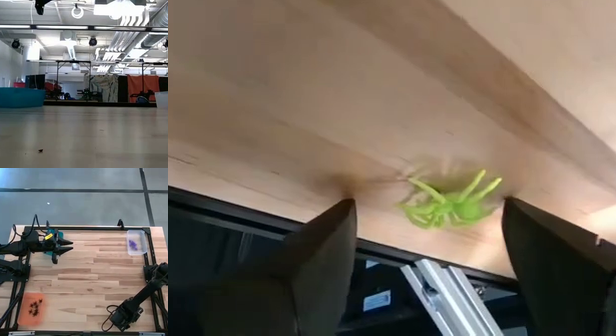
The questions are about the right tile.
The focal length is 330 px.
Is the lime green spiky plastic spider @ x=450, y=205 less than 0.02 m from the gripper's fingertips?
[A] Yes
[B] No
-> [A]
